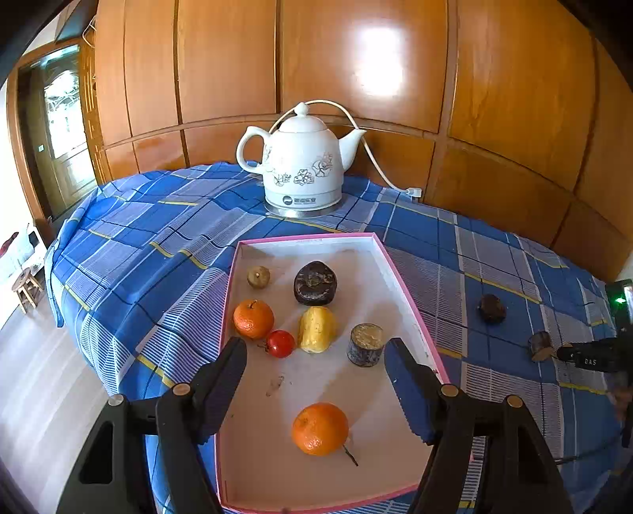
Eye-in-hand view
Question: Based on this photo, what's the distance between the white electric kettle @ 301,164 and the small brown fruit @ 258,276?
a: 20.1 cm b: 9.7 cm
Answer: a

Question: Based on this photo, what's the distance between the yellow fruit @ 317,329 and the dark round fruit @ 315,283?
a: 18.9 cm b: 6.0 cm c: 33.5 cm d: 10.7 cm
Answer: b

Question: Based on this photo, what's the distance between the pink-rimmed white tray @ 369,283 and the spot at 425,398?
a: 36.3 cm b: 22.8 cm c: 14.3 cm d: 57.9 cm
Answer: b

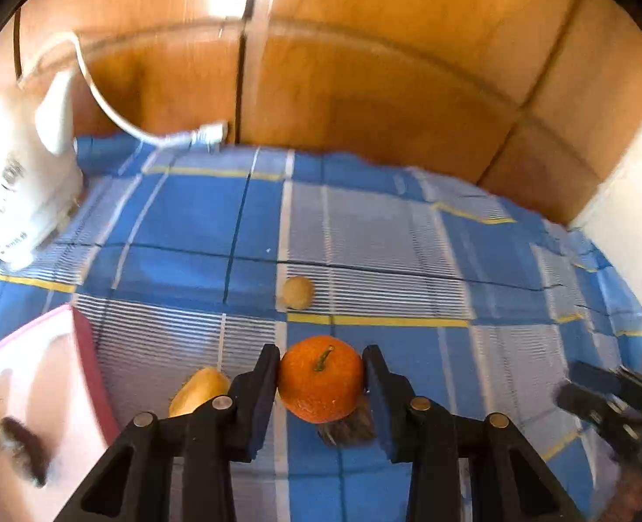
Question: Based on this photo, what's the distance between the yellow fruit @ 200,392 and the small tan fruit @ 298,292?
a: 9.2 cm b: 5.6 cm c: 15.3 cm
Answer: a

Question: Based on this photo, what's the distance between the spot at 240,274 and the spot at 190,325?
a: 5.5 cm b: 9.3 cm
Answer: a

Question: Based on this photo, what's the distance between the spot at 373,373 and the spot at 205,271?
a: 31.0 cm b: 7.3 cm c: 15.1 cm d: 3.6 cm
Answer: c

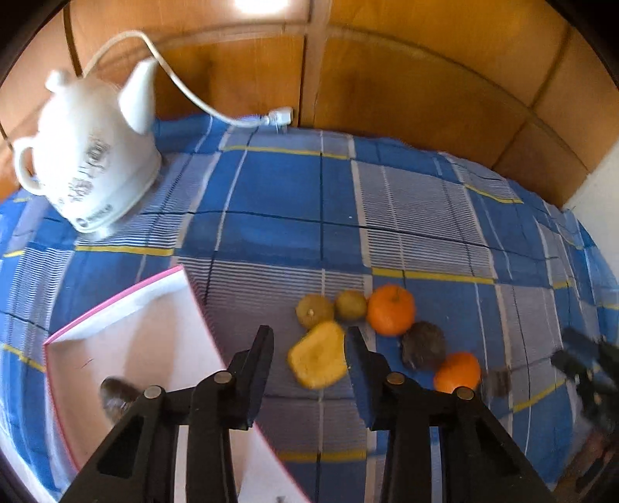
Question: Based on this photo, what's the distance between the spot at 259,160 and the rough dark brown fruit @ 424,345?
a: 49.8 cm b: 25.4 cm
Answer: b

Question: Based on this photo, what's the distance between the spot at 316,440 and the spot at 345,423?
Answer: 2.5 cm

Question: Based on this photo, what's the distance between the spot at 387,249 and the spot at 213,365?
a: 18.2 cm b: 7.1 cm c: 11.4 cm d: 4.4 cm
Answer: a

